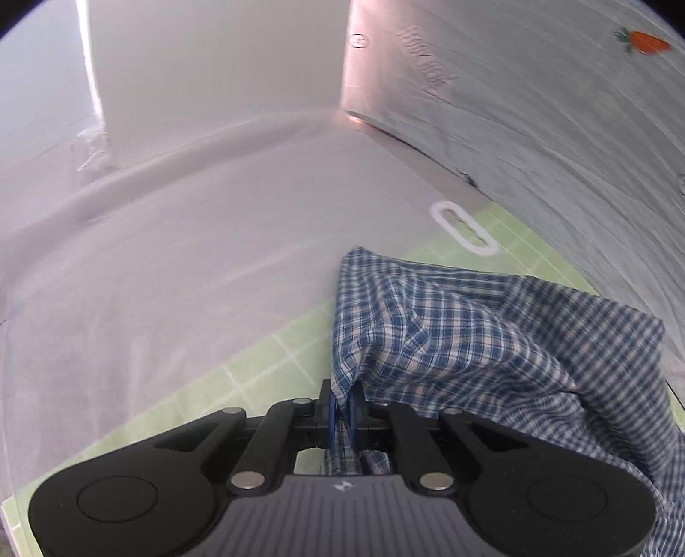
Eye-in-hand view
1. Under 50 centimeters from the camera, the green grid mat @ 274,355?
Yes
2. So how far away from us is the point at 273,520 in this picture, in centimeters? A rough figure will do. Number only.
5
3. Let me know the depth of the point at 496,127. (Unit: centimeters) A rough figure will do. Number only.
36
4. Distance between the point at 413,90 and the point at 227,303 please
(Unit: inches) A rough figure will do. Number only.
17
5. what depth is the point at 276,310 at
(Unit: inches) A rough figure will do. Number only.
10
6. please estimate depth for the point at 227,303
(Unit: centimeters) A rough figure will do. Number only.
26
